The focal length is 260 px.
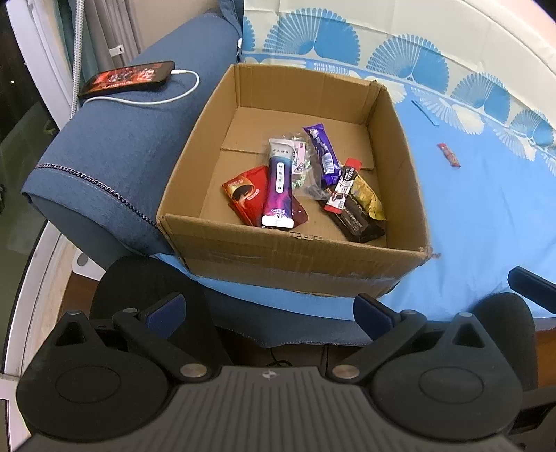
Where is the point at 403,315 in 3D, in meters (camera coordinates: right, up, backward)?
(0.054, -0.034, -0.093)

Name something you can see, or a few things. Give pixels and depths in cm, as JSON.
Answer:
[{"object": "open brown cardboard box", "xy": [288, 257], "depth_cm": 25.9}, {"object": "purple chocolate bar wrapper", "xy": [325, 153], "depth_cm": 36.3}, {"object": "dark brown chocolate bar", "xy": [358, 223], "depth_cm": 33.1}, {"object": "gold foil packet", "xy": [368, 198], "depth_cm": 34.1}, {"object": "red flat coffee sachet", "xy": [243, 195], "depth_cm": 34.5}, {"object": "long purple-and-white stick pouch", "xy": [280, 184], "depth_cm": 34.1}]

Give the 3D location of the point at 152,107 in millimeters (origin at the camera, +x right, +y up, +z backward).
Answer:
(-162, 172, -298)

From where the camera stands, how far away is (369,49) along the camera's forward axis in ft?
1.798

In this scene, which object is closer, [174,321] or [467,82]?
[174,321]

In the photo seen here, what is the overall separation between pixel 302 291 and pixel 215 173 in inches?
8.60

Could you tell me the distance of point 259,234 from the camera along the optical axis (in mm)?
232

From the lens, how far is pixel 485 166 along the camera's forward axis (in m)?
0.470

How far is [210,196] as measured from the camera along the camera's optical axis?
1.197 ft

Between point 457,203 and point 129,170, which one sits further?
point 457,203

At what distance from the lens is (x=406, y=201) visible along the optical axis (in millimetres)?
292

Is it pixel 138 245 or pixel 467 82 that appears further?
pixel 467 82

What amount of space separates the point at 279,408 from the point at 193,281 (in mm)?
305

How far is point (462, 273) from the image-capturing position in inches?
13.42

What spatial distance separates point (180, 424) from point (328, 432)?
0.098 ft

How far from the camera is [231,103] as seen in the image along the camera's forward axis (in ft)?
1.385

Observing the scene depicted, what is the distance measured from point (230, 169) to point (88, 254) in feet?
0.889

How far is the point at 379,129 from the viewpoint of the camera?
1.311 ft
